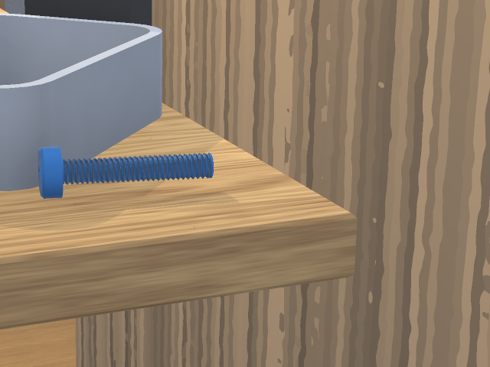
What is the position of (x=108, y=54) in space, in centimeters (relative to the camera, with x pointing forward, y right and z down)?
(65.3, -6.8, -6.5)

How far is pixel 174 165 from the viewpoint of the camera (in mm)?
586

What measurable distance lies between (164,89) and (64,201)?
68.5cm

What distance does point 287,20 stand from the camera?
3.294ft

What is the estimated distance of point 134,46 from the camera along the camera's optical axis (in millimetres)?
679

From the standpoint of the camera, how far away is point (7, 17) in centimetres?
75.8

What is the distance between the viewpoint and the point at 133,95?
0.69 metres

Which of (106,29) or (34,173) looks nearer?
(34,173)

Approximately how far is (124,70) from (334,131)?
12.25 inches

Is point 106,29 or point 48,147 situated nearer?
point 48,147

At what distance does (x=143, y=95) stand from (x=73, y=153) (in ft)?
0.29

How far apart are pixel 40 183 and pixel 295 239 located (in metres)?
0.12

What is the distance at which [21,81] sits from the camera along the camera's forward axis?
0.77 metres

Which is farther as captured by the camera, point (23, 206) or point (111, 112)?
point (111, 112)

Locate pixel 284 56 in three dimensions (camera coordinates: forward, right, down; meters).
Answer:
(1.015, 0.031, -0.099)

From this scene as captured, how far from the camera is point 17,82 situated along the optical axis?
768mm

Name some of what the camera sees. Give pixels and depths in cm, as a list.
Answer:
- bolt (115, 169): 58.1 cm

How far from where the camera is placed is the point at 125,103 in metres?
0.68
